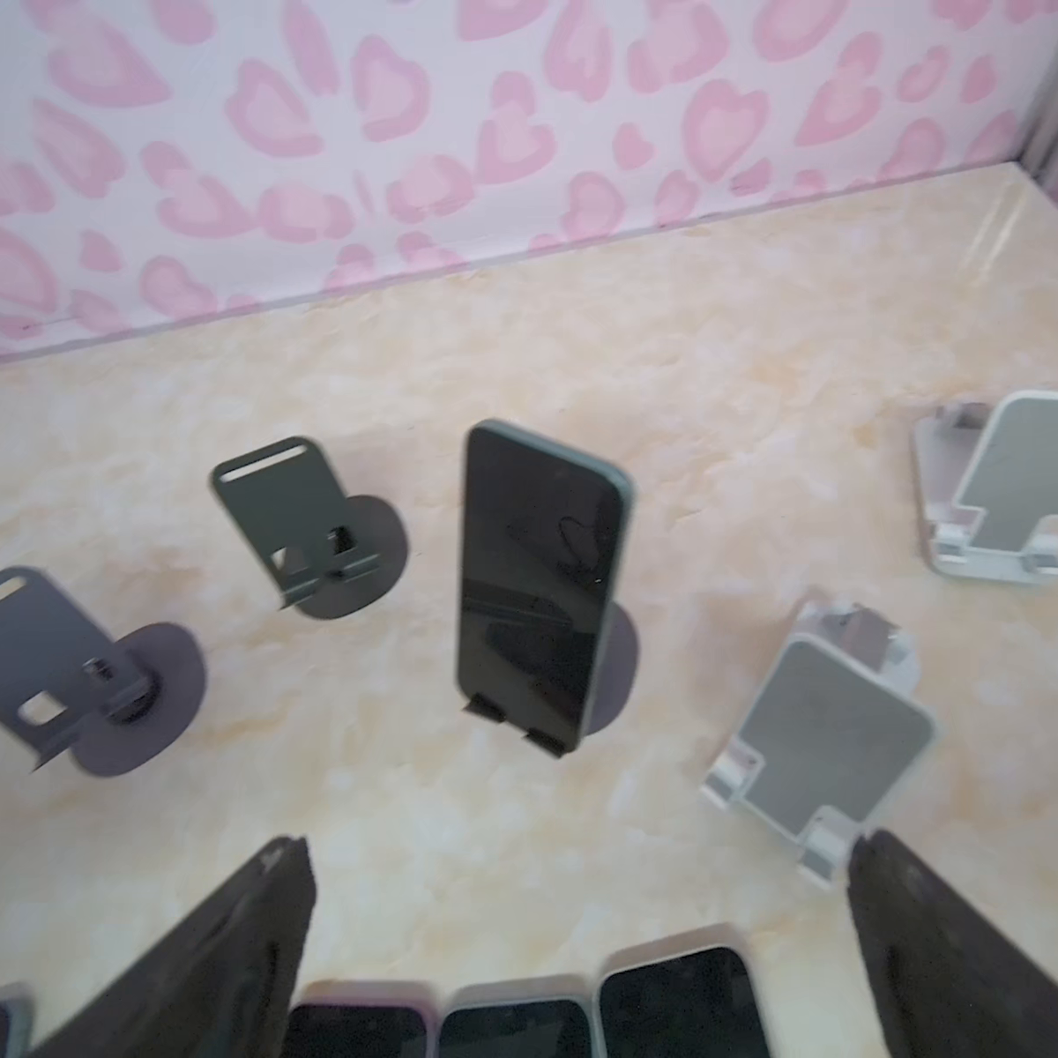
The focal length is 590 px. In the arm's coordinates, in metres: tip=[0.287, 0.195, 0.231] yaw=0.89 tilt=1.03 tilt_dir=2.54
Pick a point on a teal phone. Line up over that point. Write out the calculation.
Teal phone: at (545, 512)
Going straight down, the gripper lands at: (629, 908)
Error right in the picture ≈ -0.020 m
Error up in the picture ≈ 0.120 m
Picture right, in the arm's axes = (cos(yaw), sin(yaw)) = (cos(0.89), sin(0.89)) = (0.629, 0.777)
Picture up, in the arm's axes = (-sin(yaw), cos(yaw)) = (-0.777, 0.629)
Move = error right × picture right + error up × picture up = -0.020 × (0.629, 0.777) + 0.120 × (-0.777, 0.629) = (-0.106, 0.060) m
New position = tip + move = (0.287, 0.195) + (-0.106, 0.060) = (0.181, 0.255) m
Length of the move = √((-0.106)² + 0.060²) = 0.122 m
Lined up before the move (within 0.02 m)? 0.122 ≥ 0.02, so no
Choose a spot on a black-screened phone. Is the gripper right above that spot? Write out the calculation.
Black-screened phone: at (681, 1008)
Going straight down, the gripper lands at: (629, 908)
Error right in the picture ≈ 0.021 m
Error up in the picture ≈ -0.035 m
Picture right, in the arm's axes = (cos(yaw), sin(yaw)) = (cos(0.89), sin(0.89)) = (0.629, 0.777)
Picture up, in the arm's axes = (-sin(yaw), cos(yaw)) = (-0.777, 0.629)
Move = error right × picture right + error up × picture up = 0.021 × (0.629, 0.777) + (-0.035) × (-0.777, 0.629) = (0.040, -0.006) m
New position = tip + move = (0.287, 0.195) + (0.040, -0.006) = (0.327, 0.189) m
Length of the move = √(0.040² + (-0.006)²) = 0.040 m
Lined up (within 0.02 m)? 0.040 ≥ 0.02, so no
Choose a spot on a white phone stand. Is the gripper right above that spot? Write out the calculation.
White phone stand: at (1021, 465)
Going straight down, the gripper lands at: (629, 908)
Error right in the picture ≈ 0.214 m
Error up in the picture ≈ 0.181 m
Picture right, in the arm's axes = (cos(yaw), sin(yaw)) = (cos(0.89), sin(0.89)) = (0.629, 0.777)
Picture up, in the arm's axes = (-sin(yaw), cos(yaw)) = (-0.777, 0.629)
Move = error right × picture right + error up × picture up = 0.214 × (0.629, 0.777) + 0.181 × (-0.777, 0.629) = (-0.006, 0.280) m
New position = tip + move = (0.287, 0.195) + (-0.006, 0.280) = (0.281, 0.475) m
Length of the move = √((-0.006)² + 0.280²) = 0.280 m
Lined up (within 0.02 m)? 0.280 ≥ 0.02, so no
